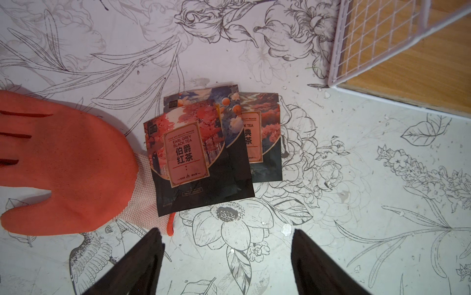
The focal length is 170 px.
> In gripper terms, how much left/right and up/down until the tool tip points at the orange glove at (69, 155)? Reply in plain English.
About 150 millimetres to the left and 9 millimetres up.
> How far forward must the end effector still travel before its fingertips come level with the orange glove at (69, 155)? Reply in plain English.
Something like 73 millimetres.
